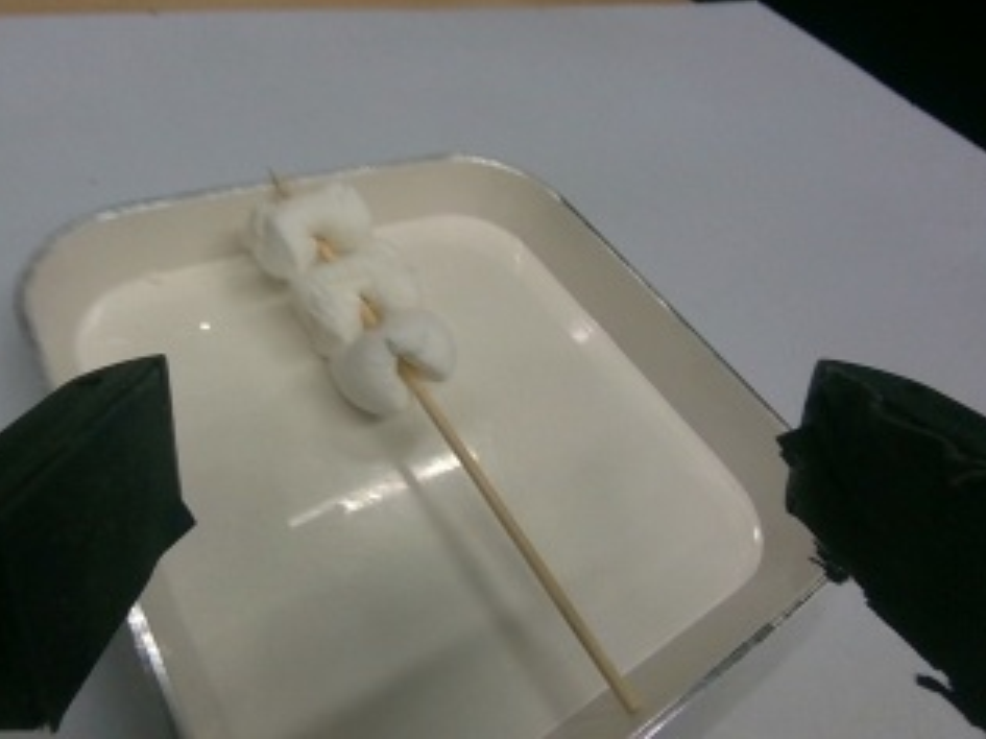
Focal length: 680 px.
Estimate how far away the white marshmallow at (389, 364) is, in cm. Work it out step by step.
Actual size ≈ 2.8 cm
Endpoints: (347, 395), (444, 326)
Apparent size = √((444 − 347)² + (395 − 326)²) = 119 px
Depth = focal length × actual size / apparent size = 680 × 2.8 / 119 = 16.0 cm
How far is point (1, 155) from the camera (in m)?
0.192
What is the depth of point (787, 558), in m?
0.159
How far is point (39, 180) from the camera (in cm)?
18.9
